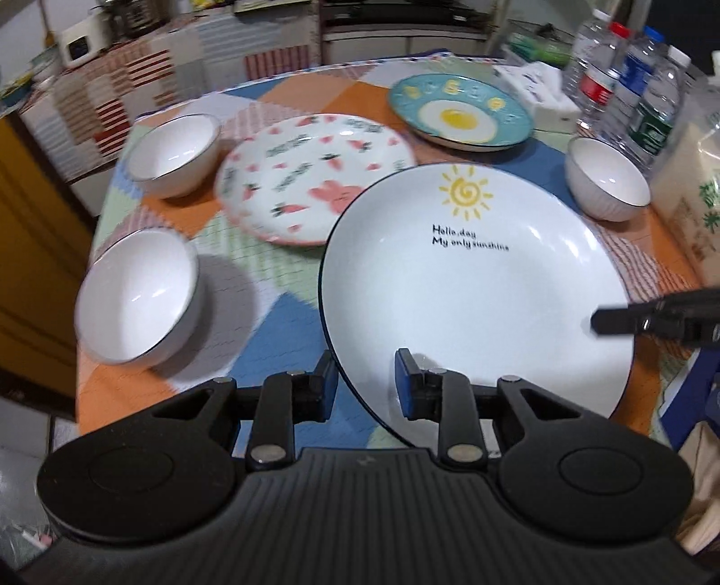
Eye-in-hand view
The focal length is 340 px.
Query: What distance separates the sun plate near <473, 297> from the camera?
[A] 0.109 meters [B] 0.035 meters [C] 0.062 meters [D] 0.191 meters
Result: D
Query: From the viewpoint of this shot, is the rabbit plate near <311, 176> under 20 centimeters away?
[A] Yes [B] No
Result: B
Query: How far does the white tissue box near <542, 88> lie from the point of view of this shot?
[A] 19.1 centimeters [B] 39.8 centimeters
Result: B
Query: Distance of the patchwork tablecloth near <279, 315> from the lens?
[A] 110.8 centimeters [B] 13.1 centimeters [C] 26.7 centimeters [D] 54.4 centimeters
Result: C
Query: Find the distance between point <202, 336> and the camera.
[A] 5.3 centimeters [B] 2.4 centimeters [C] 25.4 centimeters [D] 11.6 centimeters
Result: C
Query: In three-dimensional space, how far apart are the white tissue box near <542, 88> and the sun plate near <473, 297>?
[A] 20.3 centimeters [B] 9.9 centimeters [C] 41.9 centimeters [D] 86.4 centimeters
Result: C
